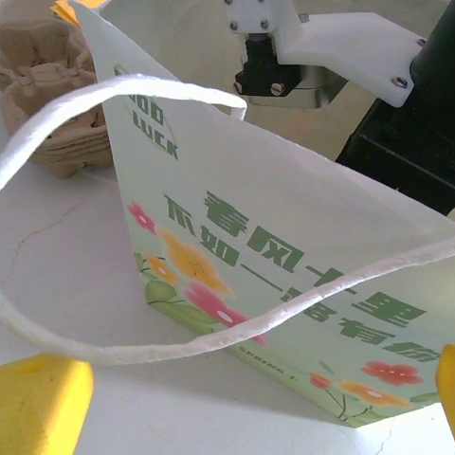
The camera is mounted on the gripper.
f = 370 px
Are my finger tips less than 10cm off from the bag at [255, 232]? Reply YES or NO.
YES

